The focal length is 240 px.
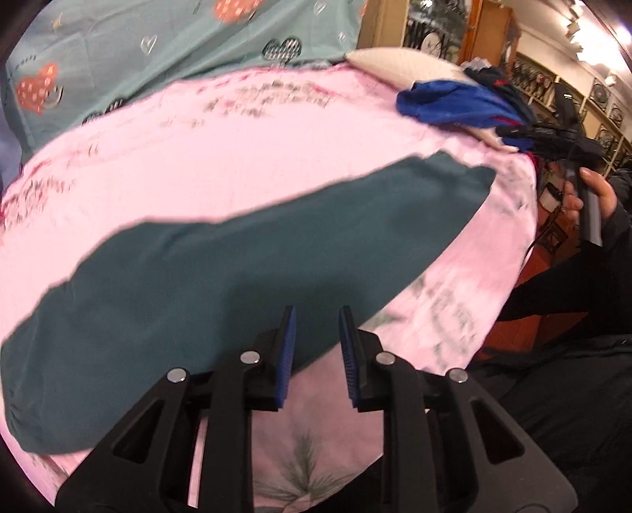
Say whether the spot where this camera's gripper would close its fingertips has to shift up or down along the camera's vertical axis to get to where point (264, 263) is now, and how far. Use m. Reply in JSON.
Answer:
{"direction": "up", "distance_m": 0.025}

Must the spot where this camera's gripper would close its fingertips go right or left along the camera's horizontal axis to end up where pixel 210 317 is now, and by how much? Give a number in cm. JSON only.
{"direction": "left", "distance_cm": 7.0}

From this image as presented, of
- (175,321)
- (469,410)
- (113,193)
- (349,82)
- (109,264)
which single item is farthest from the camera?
(349,82)

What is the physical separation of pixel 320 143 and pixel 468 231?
23.1cm

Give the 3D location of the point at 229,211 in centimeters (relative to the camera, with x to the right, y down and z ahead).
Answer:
(-8.5, -3.9, 22.9)

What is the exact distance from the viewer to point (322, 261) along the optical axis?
0.614ft

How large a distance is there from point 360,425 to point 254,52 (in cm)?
83.8

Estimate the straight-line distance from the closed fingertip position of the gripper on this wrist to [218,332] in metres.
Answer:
0.065

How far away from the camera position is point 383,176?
0.880ft

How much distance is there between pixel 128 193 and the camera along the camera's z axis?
0.778 feet

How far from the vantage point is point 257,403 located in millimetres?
63

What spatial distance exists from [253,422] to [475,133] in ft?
2.338

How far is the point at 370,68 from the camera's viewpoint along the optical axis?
25.50 inches

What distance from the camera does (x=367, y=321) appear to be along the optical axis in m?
0.160

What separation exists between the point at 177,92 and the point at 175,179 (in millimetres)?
367

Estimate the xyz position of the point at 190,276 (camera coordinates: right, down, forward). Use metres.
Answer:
(-0.093, 0.019, 0.163)

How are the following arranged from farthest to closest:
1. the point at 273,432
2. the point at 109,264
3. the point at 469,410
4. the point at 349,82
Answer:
the point at 349,82
the point at 109,264
the point at 273,432
the point at 469,410

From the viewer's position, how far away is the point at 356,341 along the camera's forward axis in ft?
0.285

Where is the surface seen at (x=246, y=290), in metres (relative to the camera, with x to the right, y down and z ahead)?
(-0.048, 0.028, 0.164)

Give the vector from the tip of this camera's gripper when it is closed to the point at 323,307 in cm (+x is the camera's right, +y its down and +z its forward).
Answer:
(0.6, 0.4, 3.2)

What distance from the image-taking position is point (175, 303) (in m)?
0.148

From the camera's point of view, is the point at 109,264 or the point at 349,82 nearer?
the point at 109,264

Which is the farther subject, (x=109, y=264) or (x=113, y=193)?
(x=113, y=193)

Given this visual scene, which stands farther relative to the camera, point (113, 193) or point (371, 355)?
point (113, 193)

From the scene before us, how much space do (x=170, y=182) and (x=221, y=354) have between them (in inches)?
8.88

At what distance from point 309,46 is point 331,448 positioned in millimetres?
959

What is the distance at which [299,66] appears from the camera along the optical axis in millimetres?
606
